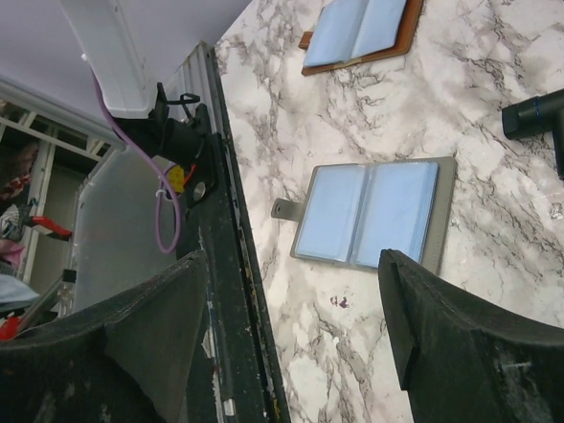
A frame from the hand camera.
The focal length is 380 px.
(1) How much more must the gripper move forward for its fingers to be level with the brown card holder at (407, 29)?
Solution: 30.9 centimeters
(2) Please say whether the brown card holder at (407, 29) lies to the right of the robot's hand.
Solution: yep
